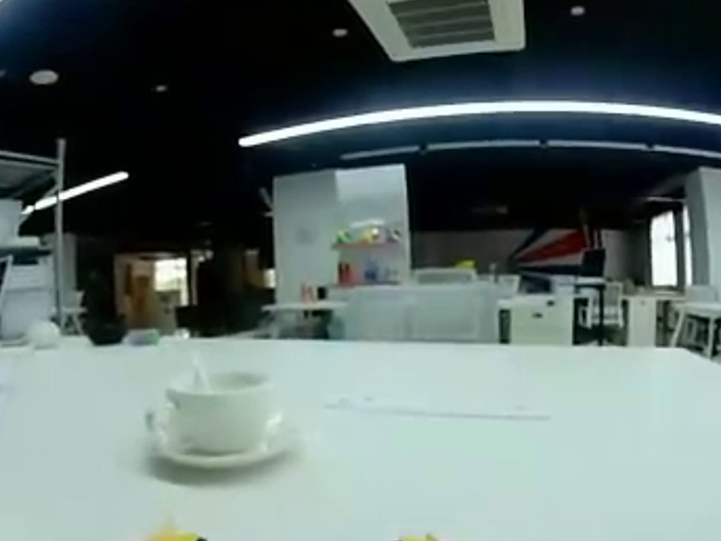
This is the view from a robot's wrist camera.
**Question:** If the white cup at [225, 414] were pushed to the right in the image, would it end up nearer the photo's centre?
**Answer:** yes

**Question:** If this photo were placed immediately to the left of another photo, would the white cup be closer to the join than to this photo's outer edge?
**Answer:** no

